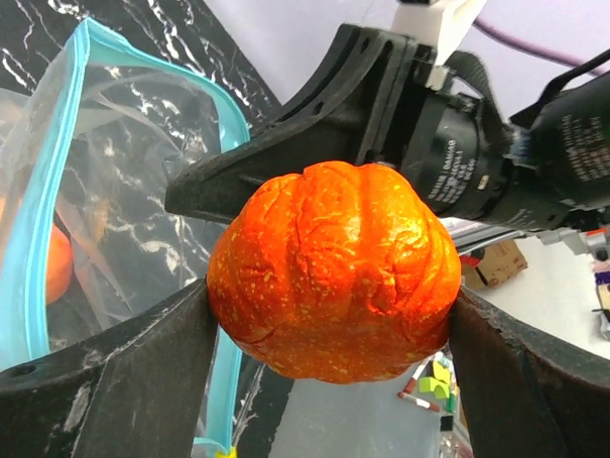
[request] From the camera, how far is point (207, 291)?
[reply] 13.4 cm
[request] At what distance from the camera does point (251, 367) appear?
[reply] 50.0 cm
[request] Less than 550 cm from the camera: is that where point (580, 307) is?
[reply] yes
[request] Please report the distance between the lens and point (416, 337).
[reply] 11.5 cm
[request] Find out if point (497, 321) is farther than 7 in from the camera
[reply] no
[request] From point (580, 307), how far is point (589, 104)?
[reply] 282.5 cm
